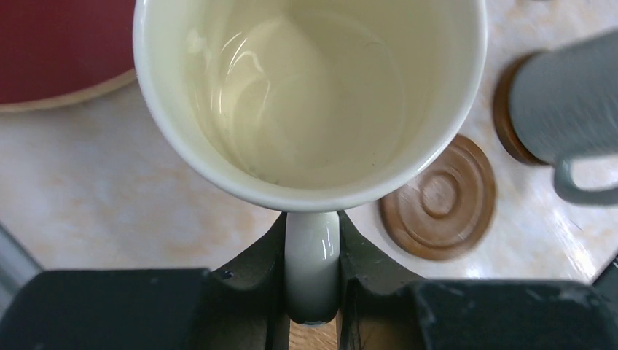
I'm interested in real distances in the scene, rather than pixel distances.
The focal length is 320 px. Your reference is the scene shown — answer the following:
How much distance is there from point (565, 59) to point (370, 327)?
28.0 cm

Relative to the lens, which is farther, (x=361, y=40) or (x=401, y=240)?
(x=401, y=240)

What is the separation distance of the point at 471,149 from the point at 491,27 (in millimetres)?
119

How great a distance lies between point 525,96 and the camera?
0.264m

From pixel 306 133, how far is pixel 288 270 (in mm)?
63

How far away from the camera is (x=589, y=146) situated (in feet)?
0.781

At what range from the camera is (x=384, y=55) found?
129 millimetres

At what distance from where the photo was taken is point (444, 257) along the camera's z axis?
0.858 feet

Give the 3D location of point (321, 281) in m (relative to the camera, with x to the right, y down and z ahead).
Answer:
(0.002, 0.032, 0.094)

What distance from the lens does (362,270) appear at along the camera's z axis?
0.078 m

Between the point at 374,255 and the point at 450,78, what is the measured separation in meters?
0.060

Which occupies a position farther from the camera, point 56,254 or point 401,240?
point 401,240

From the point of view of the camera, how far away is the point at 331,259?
0.095 meters

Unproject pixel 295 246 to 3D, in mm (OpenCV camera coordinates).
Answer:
(-6, 21, 95)

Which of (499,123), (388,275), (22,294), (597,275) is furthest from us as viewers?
(597,275)

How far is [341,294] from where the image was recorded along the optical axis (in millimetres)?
95

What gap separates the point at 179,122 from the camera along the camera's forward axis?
9.1 centimetres

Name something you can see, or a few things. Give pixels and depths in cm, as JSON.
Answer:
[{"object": "brown coaster", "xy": [439, 197], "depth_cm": 26.5}, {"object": "cream cup", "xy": [310, 95], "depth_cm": 13.8}, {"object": "dark red round tray", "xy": [50, 50], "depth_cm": 19.5}]
